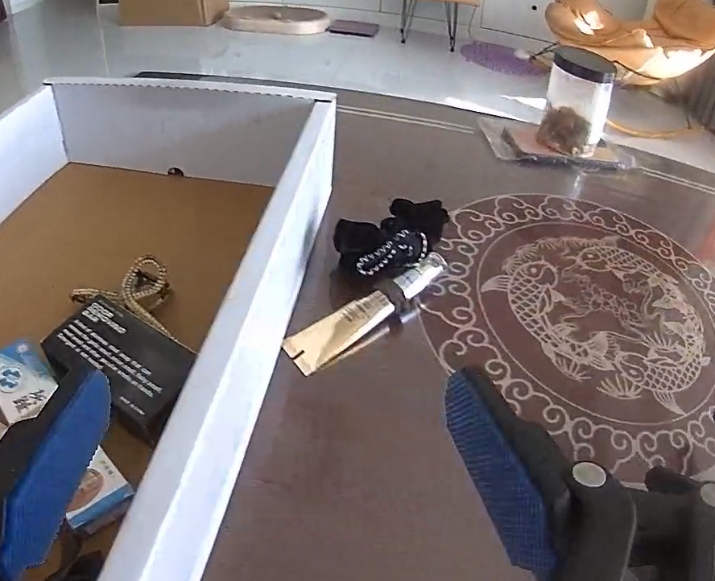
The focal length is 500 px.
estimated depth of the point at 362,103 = 62 cm
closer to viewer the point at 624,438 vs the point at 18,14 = the point at 624,438
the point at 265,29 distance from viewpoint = 241 cm
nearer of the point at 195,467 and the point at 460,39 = the point at 195,467
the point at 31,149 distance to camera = 40 cm
